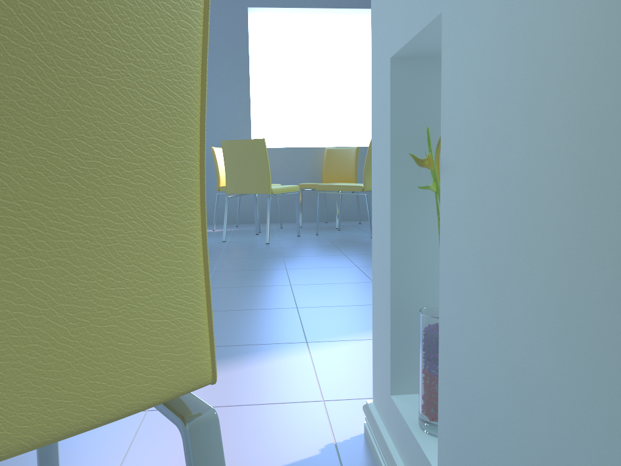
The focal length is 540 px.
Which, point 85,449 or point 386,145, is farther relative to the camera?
point 85,449

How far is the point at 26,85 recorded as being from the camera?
0.77ft

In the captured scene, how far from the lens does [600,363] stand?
30 cm

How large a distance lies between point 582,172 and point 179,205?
0.23 m

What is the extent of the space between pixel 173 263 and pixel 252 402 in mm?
854

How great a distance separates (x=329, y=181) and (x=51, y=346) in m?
4.72

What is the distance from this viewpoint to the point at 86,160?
0.26 metres

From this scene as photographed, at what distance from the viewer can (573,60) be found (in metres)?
0.32

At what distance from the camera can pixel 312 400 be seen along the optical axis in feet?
3.62

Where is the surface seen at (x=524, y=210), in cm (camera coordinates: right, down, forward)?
(15, -2, 38)

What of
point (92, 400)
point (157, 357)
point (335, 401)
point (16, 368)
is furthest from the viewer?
point (335, 401)

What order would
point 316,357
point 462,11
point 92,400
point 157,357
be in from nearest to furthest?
point 92,400
point 157,357
point 462,11
point 316,357

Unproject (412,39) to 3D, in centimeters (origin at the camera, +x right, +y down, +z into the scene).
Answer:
(12, -23, 65)

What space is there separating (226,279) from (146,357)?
83.8 inches

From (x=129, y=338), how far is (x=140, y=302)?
20 millimetres

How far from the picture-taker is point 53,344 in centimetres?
26

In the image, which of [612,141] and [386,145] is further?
[386,145]

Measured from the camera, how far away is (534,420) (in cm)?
38

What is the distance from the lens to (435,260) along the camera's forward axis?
0.79 metres

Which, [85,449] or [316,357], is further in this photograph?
[316,357]

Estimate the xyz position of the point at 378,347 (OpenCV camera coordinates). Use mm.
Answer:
(111, 189, 885)

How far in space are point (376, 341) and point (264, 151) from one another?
9.13 ft

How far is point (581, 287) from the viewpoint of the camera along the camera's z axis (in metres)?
0.32
